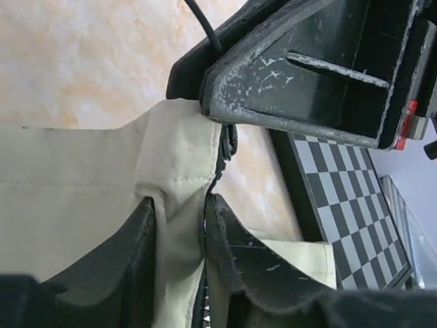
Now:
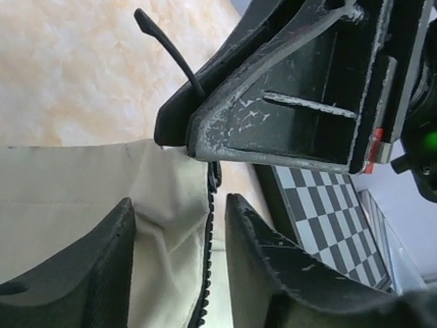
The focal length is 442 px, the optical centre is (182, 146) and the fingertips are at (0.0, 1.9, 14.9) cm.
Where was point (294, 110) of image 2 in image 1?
[320, 76]
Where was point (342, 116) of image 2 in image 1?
[373, 85]
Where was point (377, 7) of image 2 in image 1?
out of view
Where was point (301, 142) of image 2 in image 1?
[326, 111]
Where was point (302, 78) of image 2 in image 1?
[330, 42]
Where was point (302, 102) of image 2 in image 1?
[329, 66]
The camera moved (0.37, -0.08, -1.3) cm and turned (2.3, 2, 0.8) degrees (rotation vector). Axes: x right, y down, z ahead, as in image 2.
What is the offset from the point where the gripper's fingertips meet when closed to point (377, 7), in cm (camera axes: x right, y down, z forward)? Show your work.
Match in image 1: out of view, so can't triangulate
Depth ≈ 17.2 cm
Right of the camera = (x - centre x) · depth / focal length = (377 - 182) · 17.2 / 442 = 7.6 cm
Down from the camera = (y - centre y) · depth / focal length = (7 - 146) · 17.2 / 442 = -5.4 cm
Offset = (right, down, depth) - fingertips = (7.6, -5.4, 17.2) - (0.0, 1.9, 14.9) = (7.6, -7.3, 2.3) cm
Between the fingers? no
